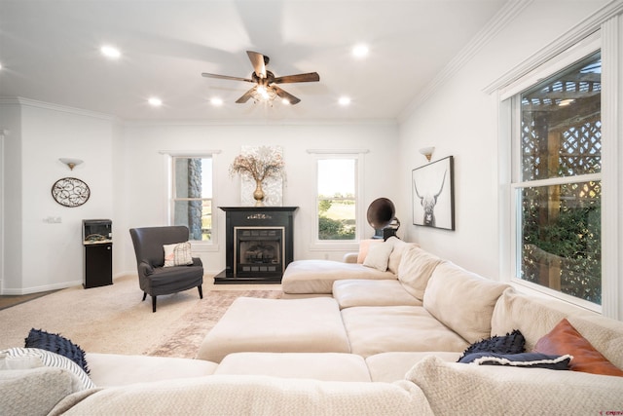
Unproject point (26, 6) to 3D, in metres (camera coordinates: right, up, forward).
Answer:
(-2.19, 1.55, 2.08)

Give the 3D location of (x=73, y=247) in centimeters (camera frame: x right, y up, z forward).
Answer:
(-378, -63, 429)

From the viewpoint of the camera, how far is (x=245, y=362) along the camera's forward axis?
1.31 meters

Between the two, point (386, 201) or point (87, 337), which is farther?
point (386, 201)

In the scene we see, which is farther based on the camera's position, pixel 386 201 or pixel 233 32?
pixel 386 201

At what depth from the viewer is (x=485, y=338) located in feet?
4.83

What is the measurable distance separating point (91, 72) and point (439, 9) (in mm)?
3687

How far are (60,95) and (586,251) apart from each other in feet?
19.3

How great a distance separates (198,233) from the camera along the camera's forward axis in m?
5.07

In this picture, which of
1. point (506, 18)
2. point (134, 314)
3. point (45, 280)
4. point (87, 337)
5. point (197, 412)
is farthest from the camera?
point (45, 280)

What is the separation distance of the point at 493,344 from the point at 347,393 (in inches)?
39.0

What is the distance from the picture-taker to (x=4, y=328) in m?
2.77

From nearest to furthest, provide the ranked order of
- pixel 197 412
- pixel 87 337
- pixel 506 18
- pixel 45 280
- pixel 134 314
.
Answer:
pixel 197 412 < pixel 506 18 < pixel 87 337 < pixel 134 314 < pixel 45 280

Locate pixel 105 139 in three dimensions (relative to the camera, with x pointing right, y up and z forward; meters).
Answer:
(-3.46, 1.15, 4.54)

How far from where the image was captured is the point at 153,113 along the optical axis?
14.8 ft

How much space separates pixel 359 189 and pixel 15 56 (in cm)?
468

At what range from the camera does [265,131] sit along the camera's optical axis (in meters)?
4.93

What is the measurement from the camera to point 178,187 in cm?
512

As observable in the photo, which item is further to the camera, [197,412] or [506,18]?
[506,18]

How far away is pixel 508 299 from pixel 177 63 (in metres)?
3.56

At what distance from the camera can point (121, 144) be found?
16.0 ft

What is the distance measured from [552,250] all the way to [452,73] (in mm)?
2095

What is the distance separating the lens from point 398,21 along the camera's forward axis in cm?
228
